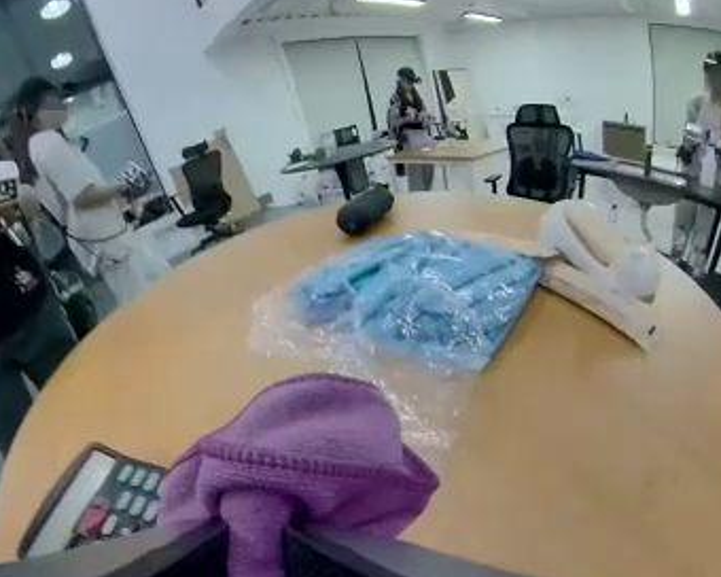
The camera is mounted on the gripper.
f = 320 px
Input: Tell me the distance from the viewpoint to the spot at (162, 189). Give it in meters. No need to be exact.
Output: I'd estimate 3.52 m.
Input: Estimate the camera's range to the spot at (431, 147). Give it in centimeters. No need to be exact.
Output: Looks like 337 cm.
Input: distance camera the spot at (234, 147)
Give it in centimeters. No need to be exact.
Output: The spot at (234, 147) sits about 405 cm away.
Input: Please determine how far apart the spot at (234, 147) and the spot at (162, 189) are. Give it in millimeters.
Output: Close to 1129 mm.
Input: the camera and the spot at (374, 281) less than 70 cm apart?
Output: Yes.
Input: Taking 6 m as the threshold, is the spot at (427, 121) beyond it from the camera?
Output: No.
